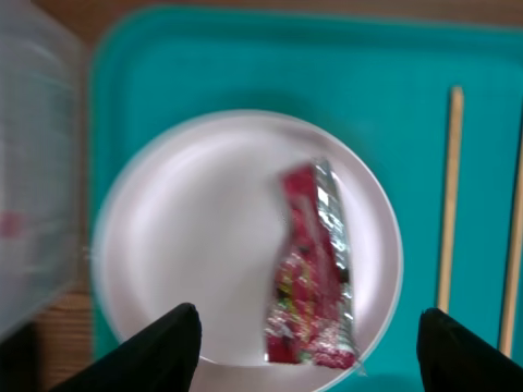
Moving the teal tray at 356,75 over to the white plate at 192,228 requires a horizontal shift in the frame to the left.
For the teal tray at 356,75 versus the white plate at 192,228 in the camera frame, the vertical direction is up.
